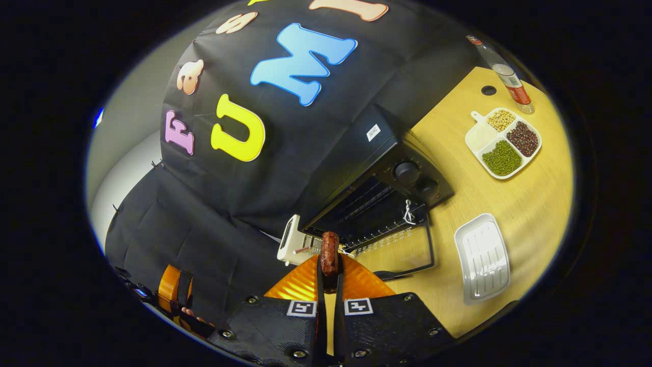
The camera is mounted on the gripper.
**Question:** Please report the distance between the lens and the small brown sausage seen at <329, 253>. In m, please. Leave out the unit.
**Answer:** 0.111

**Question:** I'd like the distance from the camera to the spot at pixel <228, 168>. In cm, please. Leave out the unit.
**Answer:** 73.0

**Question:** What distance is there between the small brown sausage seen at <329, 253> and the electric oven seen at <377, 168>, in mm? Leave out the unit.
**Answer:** 168

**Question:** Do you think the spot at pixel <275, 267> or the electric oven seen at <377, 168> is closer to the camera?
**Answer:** electric oven seen at <377, 168>

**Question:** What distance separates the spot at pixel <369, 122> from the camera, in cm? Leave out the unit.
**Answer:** 31.2

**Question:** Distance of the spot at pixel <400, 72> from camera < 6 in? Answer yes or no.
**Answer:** No.

